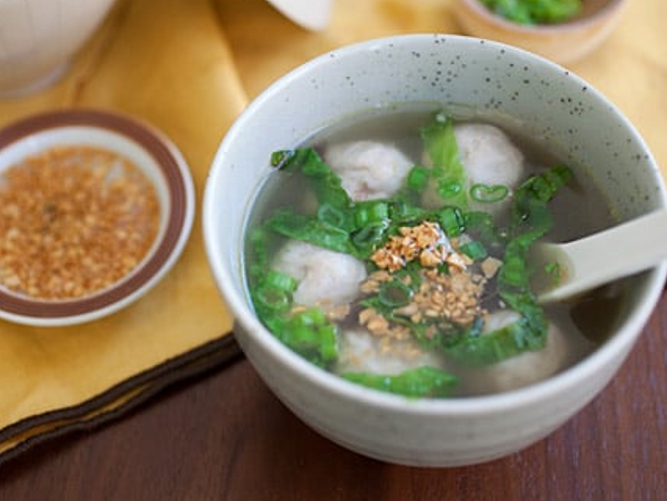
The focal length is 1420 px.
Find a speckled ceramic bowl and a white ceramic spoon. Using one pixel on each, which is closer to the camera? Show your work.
Speckled ceramic bowl: at (437, 85), depth ≈ 52.2 cm
White ceramic spoon: at (627, 248), depth ≈ 45.0 cm
Depths: 45.0 < 52.2
Answer: white ceramic spoon
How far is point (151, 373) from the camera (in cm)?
54.2
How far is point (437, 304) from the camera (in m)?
0.487
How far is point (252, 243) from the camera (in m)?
0.510
